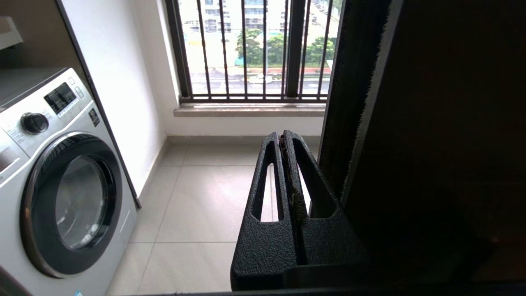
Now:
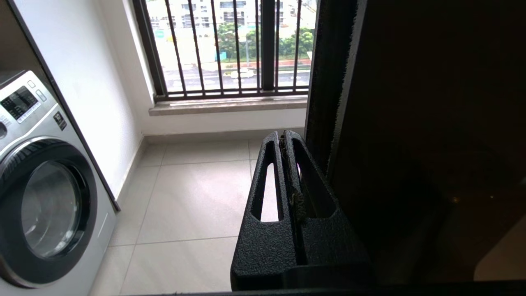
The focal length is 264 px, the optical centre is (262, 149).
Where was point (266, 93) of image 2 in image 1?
[290, 100]
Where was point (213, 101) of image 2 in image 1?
[237, 105]
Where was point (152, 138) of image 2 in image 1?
[175, 138]
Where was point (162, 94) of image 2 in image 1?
[188, 96]
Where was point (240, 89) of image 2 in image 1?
[264, 94]
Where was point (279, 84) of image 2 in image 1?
[303, 91]
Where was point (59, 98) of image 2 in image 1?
[94, 96]
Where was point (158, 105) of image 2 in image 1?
[183, 106]
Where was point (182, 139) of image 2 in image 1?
[203, 141]
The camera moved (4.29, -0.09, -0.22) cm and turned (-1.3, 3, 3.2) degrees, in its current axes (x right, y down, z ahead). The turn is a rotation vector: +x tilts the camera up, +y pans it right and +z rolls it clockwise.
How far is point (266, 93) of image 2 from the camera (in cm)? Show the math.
In image 1: (290, 100)
Lens distortion: small
With the camera's turn undone = (290, 100) rotated by (1.3, -3, -3.2) degrees = (273, 93)
Parallax in x = 273 - 266 = 7 px, too small to triangulate
Estimated depth ~ 169.4 cm
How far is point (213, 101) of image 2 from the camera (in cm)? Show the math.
In image 1: (237, 105)
Lens distortion: small
With the camera's turn undone = (237, 105) rotated by (1.3, -3, -3.2) degrees = (220, 100)
Parallax in x = 220 - 213 = 7 px, too small to triangulate
Estimated depth ~ 165.6 cm
